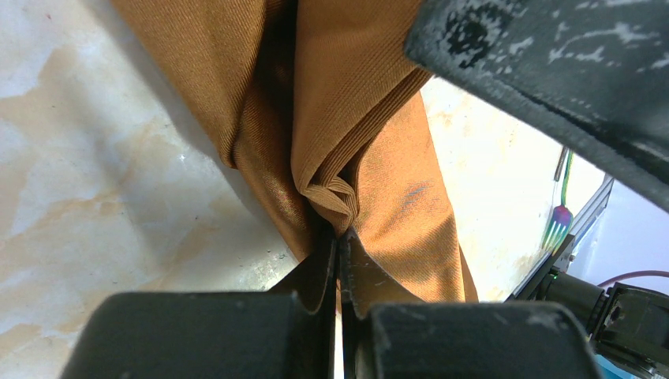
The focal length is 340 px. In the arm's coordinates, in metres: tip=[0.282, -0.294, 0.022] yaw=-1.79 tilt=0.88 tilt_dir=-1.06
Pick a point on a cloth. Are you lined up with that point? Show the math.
Cloth: at (293, 76)
Going straight down, the gripper lands at: (328, 228)
Offset right in the image ~ -0.026 m
Offset up in the image ~ 0.065 m
Image right, in the arm's axes = (cos(yaw), sin(yaw)) = (cos(-1.79), sin(-1.79)) = (-0.217, -0.976)
Image up, in the arm's axes = (-sin(yaw), cos(yaw)) = (0.976, -0.217)
Move = offset right * image right + offset up * image up = -0.026 * (-0.217, -0.976) + 0.065 * (0.976, -0.217) = (0.069, 0.011) m
Goal = tip + move = (0.282, -0.294) + (0.069, 0.011) = (0.351, -0.283) m
Length of the move = sqrt(0.069**2 + 0.011**2) = 0.070 m
Lined up (within 0.02 m)? 0.070 >= 0.02, so no
